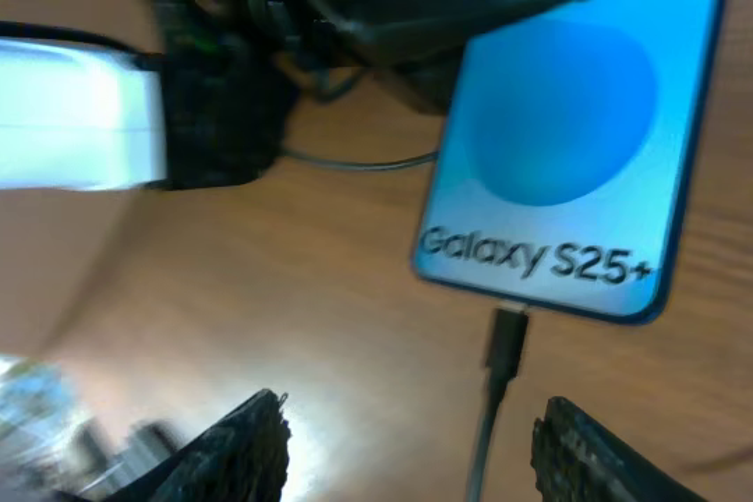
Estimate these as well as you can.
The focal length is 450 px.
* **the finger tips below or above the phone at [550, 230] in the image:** below
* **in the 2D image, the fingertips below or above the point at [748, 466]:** above
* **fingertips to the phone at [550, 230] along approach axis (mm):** 43
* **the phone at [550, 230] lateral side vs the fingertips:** right
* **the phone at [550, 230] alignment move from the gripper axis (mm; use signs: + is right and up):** 37, 24
